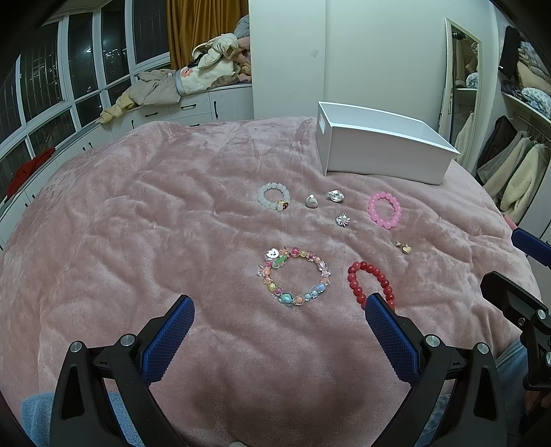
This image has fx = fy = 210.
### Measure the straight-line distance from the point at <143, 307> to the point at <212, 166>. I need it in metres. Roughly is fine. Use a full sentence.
A straight line from the point at <143, 307> to the point at <212, 166> would be 0.30 m long.

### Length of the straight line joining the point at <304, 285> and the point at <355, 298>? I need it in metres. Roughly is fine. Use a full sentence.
The 3D distance between the point at <304, 285> and the point at <355, 298> comes to 0.06 m.

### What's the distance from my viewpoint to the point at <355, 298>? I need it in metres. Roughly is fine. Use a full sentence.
From where the picture was taken, the point at <355, 298> is about 0.21 m away.

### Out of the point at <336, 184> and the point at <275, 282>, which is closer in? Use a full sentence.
Depth-wise, of the point at <336, 184> and the point at <275, 282>, the nearer is the point at <275, 282>.

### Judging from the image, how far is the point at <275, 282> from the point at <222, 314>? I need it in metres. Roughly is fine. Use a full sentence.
The estimated distance from the point at <222, 314> to the point at <275, 282> is 0.07 m.

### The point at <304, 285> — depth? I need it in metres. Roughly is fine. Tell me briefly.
The point at <304, 285> sits 0.23 m from the camera.

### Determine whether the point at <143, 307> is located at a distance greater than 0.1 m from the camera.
yep

